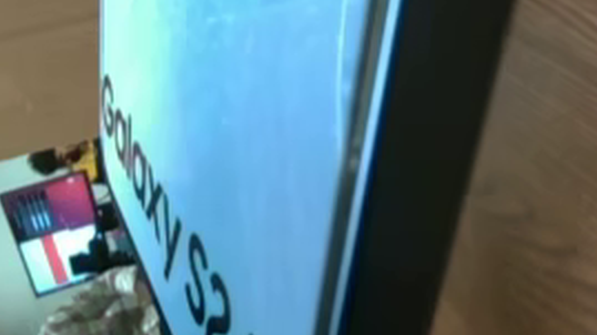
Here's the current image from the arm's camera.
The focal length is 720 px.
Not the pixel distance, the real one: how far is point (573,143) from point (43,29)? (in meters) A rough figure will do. Best guess: 0.74 meters.
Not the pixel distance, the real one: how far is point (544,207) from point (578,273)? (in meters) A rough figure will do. Best guess: 0.03 meters.
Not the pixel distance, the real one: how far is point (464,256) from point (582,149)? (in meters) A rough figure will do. Best guess: 0.14 meters.
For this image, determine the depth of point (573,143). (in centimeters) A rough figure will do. Roughly 33 centimeters.
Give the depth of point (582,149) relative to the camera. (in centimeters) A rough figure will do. Depth: 33 centimeters.
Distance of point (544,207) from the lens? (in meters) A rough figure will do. Approximately 0.36 meters.
